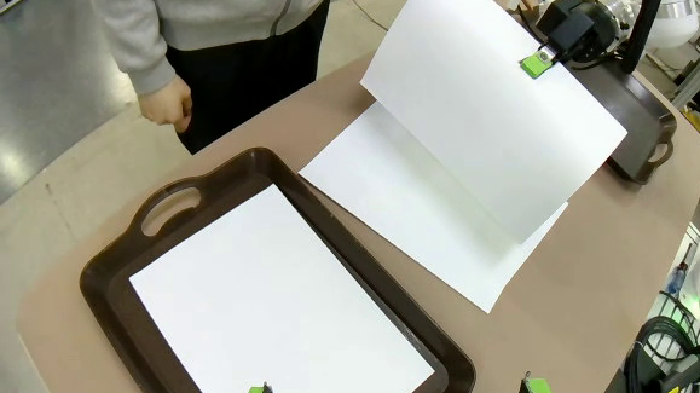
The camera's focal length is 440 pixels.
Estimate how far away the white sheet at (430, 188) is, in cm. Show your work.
Real size ≈ 30.0 cm
Endpoints: (348, 128), (525, 258)
Size in pixels = √((525 − 348)² + (258 − 128)²) = 220 px
Depth = focal length × real size ÷ size in pixels = 440 × 30.0 ÷ 220 = 60.0 cm
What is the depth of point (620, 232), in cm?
61.8
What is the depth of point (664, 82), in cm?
221.3
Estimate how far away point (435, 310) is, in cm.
51.0
